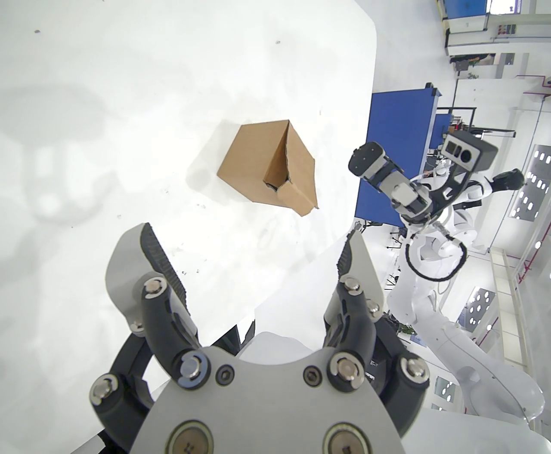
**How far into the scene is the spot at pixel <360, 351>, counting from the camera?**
2.4 inches or so.

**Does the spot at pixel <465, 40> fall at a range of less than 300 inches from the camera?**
Yep

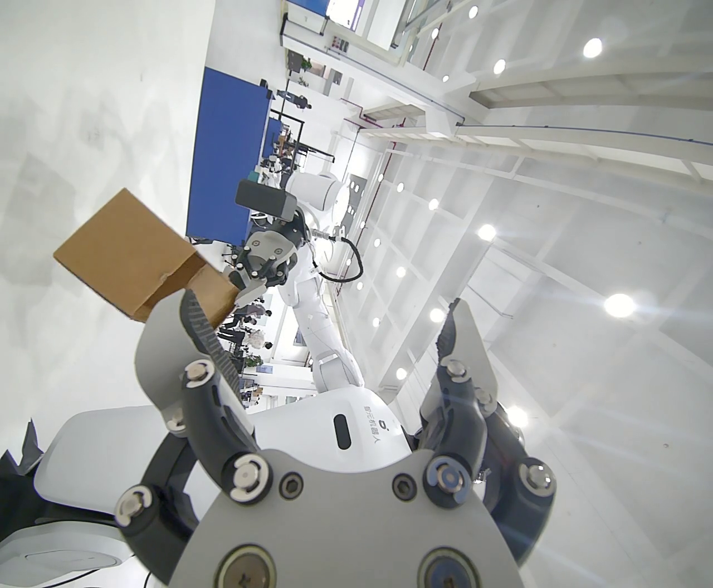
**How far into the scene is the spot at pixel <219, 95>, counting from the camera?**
35.4 inches or so.

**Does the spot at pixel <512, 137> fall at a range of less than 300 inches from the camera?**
Yep

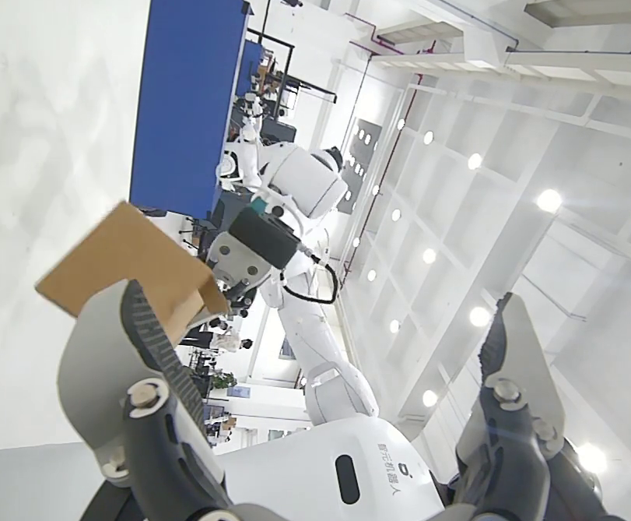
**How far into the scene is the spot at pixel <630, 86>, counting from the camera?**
157.2 inches or so.

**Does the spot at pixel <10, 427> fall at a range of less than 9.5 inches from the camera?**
Nope

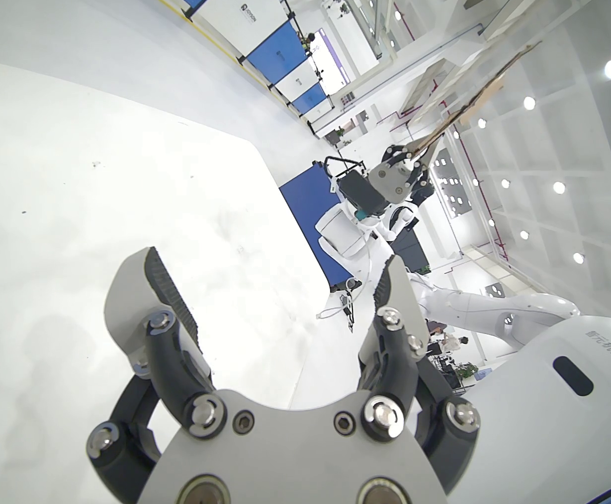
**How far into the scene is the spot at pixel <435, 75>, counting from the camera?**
259.0 inches or so.

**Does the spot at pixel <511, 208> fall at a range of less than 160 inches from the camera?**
Nope

